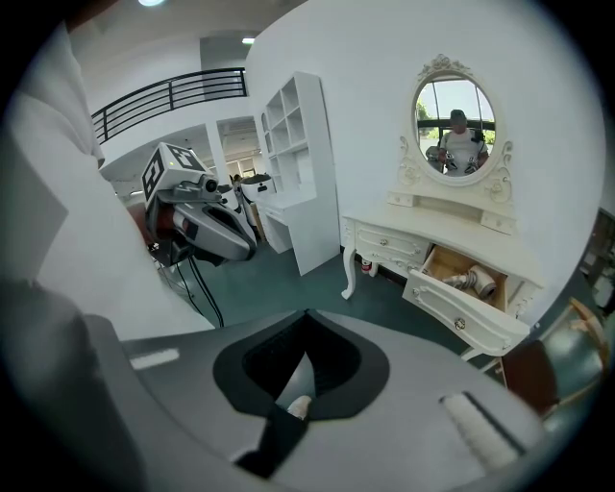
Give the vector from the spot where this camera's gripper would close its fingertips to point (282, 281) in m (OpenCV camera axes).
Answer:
(-0.257, 0.372, 1.433)

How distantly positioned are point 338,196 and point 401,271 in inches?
37.38

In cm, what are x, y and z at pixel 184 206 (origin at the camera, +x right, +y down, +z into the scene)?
(-14.1, -4.2, 13.6)

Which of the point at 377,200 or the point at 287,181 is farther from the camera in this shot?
the point at 287,181

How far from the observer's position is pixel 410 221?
2.005 ft

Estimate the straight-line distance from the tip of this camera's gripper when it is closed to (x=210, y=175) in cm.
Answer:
21.4

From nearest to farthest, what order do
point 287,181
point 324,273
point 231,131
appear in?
1. point 324,273
2. point 287,181
3. point 231,131

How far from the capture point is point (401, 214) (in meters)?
0.692

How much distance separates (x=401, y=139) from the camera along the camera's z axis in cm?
69.7

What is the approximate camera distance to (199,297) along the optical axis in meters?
1.452

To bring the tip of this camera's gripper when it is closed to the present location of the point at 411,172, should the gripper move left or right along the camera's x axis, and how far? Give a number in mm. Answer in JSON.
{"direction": "right", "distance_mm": 667}

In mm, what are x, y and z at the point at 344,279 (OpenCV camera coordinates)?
(382, 371, 1403)

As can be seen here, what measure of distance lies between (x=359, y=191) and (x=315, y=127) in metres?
0.709

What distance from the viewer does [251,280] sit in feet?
5.340

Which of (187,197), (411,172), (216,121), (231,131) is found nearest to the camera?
(187,197)

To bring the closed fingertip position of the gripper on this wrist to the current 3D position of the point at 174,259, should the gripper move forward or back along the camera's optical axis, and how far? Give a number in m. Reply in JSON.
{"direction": "forward", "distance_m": 0.059}

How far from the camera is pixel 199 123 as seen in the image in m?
2.000

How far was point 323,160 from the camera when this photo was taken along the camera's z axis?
4.126ft

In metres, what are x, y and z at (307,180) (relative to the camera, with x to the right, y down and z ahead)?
(0.022, -0.807, 1.805)

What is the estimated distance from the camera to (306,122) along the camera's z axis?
104.8cm

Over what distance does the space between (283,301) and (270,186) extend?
6.279ft

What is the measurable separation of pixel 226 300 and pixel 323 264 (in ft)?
3.765

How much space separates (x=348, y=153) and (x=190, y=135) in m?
3.640

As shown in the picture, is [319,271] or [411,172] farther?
[319,271]

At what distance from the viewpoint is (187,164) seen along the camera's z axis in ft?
0.495

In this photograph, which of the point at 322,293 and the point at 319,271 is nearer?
the point at 322,293

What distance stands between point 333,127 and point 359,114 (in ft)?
1.004
